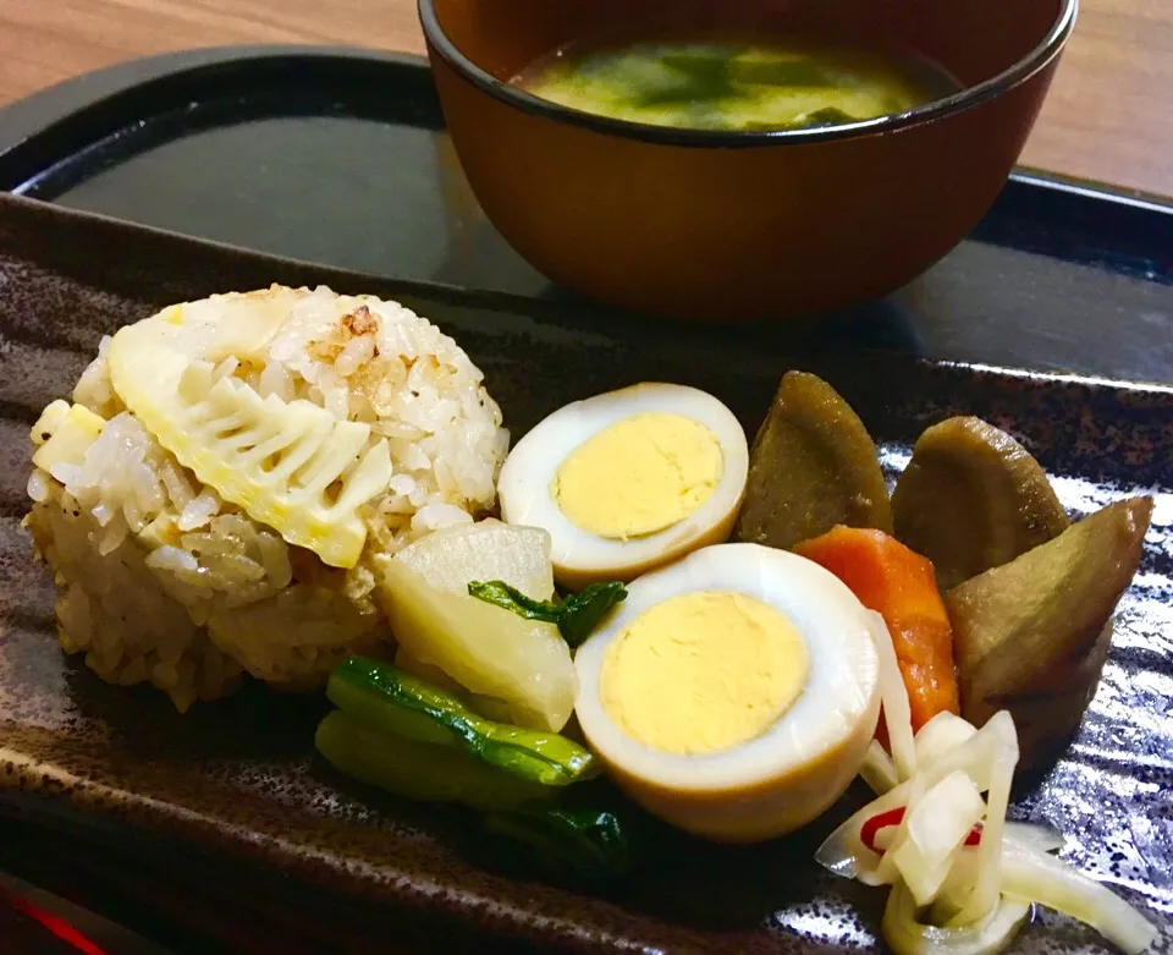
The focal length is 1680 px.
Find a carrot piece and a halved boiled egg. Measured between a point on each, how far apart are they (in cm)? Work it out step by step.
Carrot piece: pixel (899, 609), depth ≈ 25.1 cm
Halved boiled egg: pixel (733, 691), depth ≈ 24.0 cm
Offset across the image ≈ 2.8 cm
Depth offset = 25.1 − 24.0 = 1.1 cm
Total distance = √(offset across the image² + depth offset²) = √(2.8² + 1.1²) = 3.0 cm
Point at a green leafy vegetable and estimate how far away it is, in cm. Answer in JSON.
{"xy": [453, 724], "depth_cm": 24.2}
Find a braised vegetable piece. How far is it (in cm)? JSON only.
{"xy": [1046, 625], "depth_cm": 23.9}
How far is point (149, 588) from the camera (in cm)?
26.4
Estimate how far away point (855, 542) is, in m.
0.256
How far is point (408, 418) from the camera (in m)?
0.273
